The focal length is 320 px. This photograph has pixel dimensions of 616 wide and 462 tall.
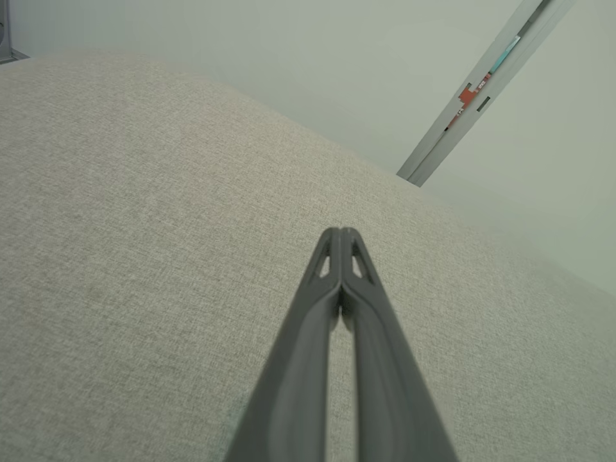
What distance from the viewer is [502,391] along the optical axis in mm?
231

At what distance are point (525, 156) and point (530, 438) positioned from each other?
0.664 metres

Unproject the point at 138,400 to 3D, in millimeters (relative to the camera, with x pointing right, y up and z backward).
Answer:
(-76, -77, -147)

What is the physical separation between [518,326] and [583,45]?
60.2cm

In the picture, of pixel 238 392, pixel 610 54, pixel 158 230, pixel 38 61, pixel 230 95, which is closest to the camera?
pixel 238 392

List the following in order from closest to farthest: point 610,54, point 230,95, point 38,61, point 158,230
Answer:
1. point 158,230
2. point 38,61
3. point 230,95
4. point 610,54

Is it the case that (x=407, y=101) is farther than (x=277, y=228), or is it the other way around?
(x=407, y=101)

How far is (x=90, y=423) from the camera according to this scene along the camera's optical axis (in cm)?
13.6

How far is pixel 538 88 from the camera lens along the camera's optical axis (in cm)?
59.2

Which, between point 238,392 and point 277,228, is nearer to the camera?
point 238,392

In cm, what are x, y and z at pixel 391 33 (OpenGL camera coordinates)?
(16.3, 38.9, -58.6)

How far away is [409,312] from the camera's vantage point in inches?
9.67

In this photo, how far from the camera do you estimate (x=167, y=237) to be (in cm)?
20.6

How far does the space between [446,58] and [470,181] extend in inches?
11.68

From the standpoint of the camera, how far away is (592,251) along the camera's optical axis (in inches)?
31.17

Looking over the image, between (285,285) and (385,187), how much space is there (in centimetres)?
22.8

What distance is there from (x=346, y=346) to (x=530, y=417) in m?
0.161

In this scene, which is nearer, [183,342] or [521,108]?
[183,342]

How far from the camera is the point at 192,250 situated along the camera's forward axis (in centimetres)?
20.7

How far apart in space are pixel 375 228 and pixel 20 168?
27.0 centimetres

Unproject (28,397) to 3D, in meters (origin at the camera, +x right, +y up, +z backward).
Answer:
(-0.115, -0.069, -0.133)

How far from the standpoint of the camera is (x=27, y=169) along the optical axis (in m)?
0.201

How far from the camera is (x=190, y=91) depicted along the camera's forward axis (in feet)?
1.177
